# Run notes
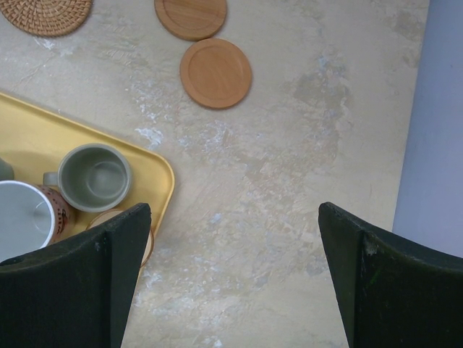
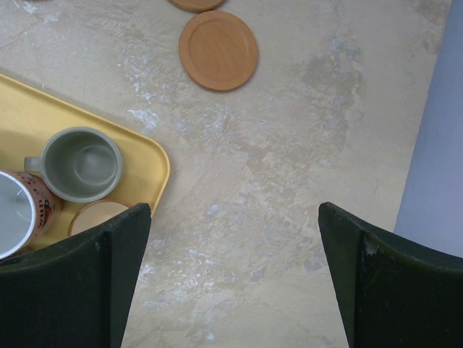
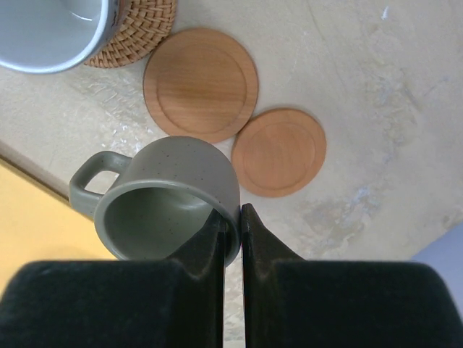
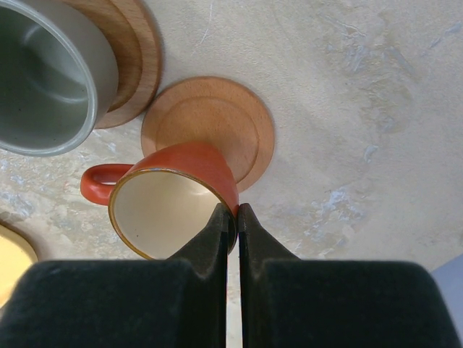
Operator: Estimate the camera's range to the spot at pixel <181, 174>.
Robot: Depth: 4.8 in.
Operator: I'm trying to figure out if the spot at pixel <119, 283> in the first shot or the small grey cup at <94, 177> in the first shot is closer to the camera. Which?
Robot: The closer one is the spot at pixel <119, 283> in the first shot.
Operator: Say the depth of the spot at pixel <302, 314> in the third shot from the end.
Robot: It's 14.0 in away.
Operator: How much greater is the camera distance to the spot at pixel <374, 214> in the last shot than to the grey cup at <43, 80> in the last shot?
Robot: Depth difference is 3.3 in.
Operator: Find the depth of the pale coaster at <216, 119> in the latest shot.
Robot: Approximately 7.2 in.
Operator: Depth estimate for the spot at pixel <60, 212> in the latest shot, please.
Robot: Maybe 8.8 in.
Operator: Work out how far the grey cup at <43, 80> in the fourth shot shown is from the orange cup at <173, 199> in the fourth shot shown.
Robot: 3.9 in or so.
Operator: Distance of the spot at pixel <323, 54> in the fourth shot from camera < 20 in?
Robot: yes
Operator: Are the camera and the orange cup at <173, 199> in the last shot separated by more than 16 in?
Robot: no
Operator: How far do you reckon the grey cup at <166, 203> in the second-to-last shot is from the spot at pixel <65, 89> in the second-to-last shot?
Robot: They're about 5.0 in apart.
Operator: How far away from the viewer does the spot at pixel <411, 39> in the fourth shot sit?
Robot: Somewhere near 6.7 in.
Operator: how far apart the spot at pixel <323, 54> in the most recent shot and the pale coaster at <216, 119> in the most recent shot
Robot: Just about 3.0 in.
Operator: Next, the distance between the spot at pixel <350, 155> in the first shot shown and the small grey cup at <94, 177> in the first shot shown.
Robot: About 12.9 in.
